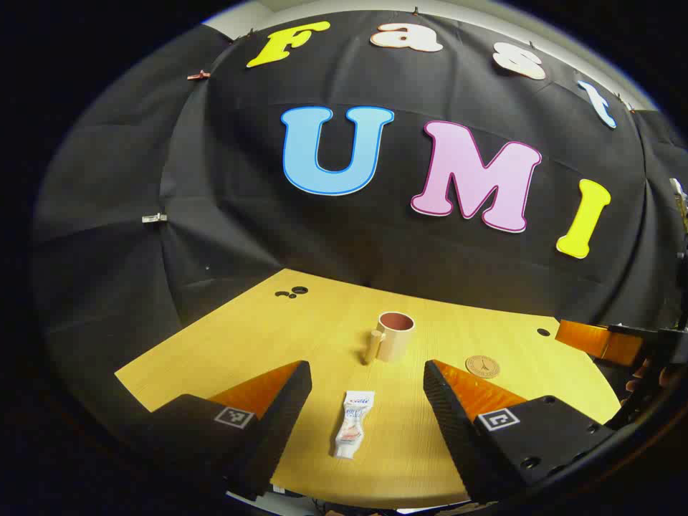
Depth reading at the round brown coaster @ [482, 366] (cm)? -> 40.1 cm
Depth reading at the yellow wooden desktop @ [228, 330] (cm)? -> 46.7 cm
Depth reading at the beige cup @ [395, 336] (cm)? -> 40.5 cm
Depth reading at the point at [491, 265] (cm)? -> 59.9 cm
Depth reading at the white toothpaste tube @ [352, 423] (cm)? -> 26.0 cm
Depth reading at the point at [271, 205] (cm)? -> 70.9 cm
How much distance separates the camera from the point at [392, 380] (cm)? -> 37.7 cm
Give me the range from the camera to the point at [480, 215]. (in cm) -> 54.7 cm
